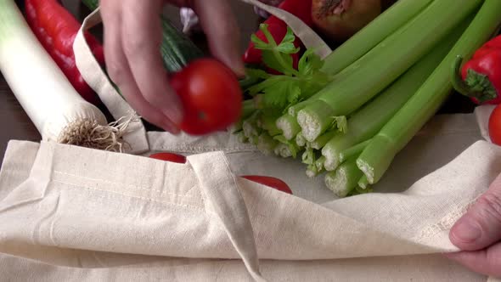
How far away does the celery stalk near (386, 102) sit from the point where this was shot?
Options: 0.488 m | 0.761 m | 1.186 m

0.761 m

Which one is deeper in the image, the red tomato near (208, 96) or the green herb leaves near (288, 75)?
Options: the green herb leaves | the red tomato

the green herb leaves

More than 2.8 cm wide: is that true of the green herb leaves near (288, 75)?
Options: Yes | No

Yes

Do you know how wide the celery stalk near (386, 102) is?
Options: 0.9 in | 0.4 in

0.9 in

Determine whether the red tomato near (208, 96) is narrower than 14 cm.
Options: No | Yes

Yes

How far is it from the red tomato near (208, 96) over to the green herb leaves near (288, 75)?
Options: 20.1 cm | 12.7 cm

12.7 cm

